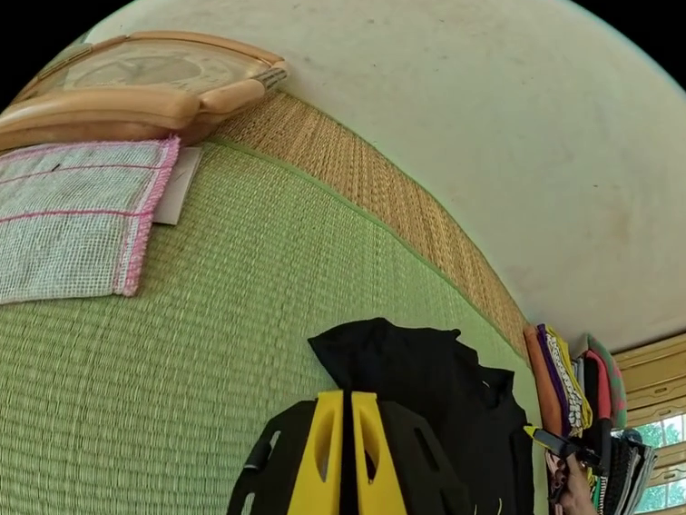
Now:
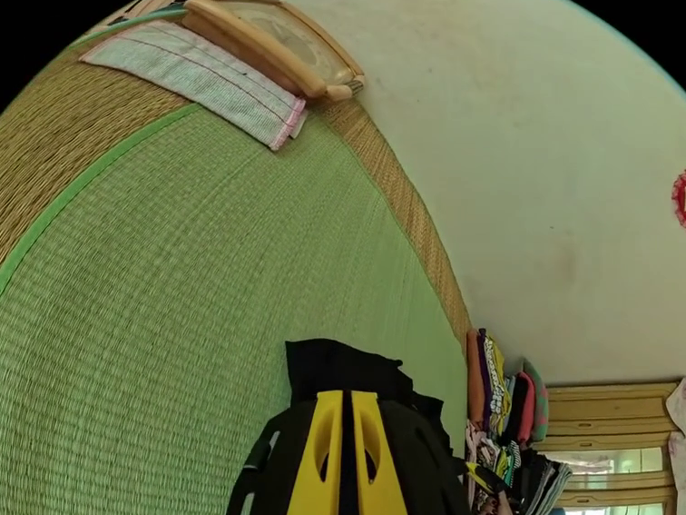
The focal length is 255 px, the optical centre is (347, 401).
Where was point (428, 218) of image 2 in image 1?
[447, 215]
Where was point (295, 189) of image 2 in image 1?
[209, 347]
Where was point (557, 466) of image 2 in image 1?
[642, 451]
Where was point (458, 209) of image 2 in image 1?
[480, 192]
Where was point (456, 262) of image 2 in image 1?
[493, 255]
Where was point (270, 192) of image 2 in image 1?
[159, 406]
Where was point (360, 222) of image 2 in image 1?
[363, 306]
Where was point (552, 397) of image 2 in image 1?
[622, 366]
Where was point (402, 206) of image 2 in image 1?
[412, 221]
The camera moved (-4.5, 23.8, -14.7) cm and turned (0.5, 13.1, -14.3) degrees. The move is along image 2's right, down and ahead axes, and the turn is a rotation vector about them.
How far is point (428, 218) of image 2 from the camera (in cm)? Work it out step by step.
Same point in image 1: (447, 215)
Lens distortion: too large to triangulate
Depth ≈ 76.9 cm
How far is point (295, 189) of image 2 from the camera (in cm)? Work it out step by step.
Same point in image 1: (209, 347)
Lens distortion: too large to triangulate
Depth ≈ 28.5 cm
